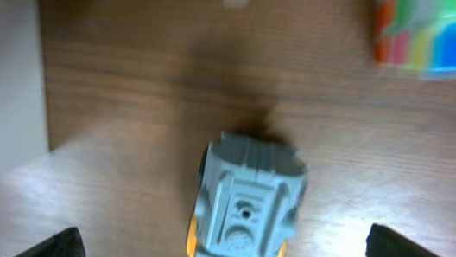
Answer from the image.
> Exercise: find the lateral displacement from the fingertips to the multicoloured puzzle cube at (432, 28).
Right by 3.3 inches
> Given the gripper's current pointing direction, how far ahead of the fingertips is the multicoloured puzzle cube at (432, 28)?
About 1.8 inches
